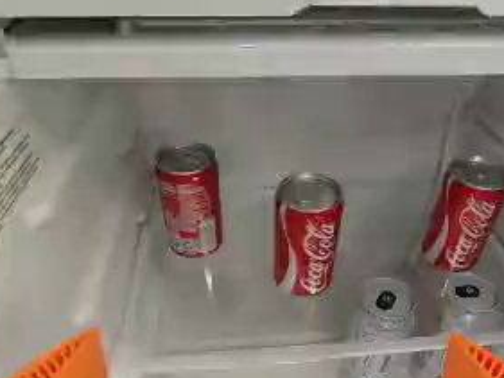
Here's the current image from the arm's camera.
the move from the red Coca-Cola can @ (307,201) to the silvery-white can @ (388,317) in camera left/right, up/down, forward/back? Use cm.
8.2 to the right; 10.5 down; 6.6 forward
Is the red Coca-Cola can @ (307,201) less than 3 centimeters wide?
No.
